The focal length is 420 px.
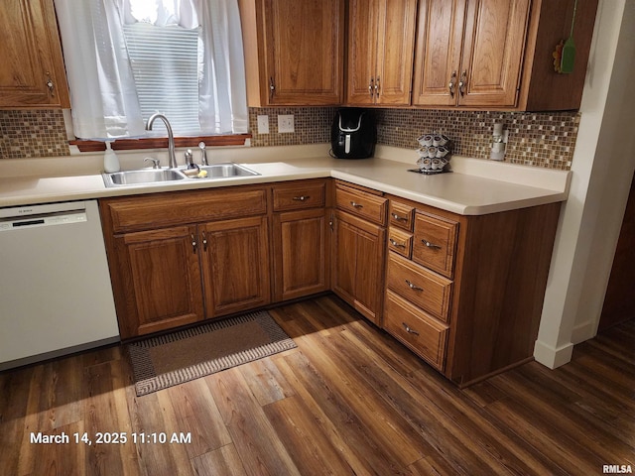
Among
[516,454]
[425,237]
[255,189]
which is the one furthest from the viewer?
[255,189]

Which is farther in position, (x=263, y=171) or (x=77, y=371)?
(x=263, y=171)

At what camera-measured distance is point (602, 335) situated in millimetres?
2391

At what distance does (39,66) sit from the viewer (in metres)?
2.03

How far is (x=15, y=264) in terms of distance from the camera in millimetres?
1905

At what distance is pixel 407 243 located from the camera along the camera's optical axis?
203cm

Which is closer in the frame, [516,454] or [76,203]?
[516,454]

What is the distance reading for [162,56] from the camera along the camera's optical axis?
2512 mm

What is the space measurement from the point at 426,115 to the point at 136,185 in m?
1.75

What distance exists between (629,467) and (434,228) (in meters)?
1.12

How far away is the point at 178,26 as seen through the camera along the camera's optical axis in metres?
2.50

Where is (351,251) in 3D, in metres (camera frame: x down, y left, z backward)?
(0.08, -0.20, -2.51)

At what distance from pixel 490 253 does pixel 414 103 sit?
930 mm

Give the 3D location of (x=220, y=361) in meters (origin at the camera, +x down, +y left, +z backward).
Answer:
(0.63, 0.50, -2.17)

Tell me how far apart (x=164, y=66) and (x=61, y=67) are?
1.96 feet

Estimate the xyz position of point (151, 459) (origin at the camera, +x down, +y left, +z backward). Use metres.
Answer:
(0.83, 0.62, -1.58)

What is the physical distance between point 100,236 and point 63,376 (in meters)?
0.70

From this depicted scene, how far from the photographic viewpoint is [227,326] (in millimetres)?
2498

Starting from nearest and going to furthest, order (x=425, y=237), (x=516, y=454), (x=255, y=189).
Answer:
(x=516, y=454) < (x=425, y=237) < (x=255, y=189)

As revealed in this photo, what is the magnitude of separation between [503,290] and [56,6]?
257 cm

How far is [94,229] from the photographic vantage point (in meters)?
2.03

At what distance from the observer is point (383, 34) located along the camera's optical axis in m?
2.38
